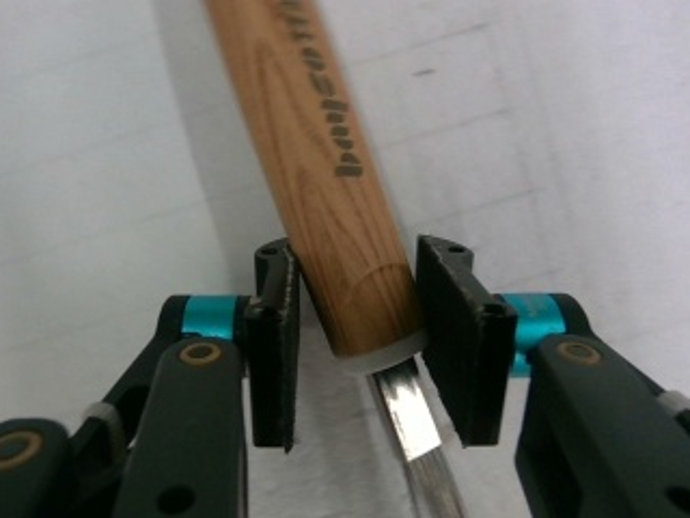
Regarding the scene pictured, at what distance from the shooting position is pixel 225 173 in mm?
107

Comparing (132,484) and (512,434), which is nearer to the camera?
(132,484)

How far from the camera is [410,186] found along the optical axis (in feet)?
0.36

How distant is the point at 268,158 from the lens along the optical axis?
0.09 meters

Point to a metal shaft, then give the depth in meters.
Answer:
(408, 432), 0.097 meters

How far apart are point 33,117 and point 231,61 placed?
5.5 centimetres

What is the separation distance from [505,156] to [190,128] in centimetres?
7.2

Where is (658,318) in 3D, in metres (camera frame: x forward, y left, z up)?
(0.115, -0.074, -0.014)

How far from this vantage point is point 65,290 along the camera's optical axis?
10.6cm

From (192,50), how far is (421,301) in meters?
0.08

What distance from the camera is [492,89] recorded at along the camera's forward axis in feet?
0.35

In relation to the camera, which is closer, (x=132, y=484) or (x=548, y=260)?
(x=132, y=484)

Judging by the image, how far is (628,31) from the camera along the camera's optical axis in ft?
0.35

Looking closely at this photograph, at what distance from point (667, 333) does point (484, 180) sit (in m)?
0.06

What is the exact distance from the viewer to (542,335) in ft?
0.25

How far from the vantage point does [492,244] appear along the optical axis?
11.2 centimetres

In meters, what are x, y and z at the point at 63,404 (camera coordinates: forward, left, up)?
(0.111, 0.070, -0.036)
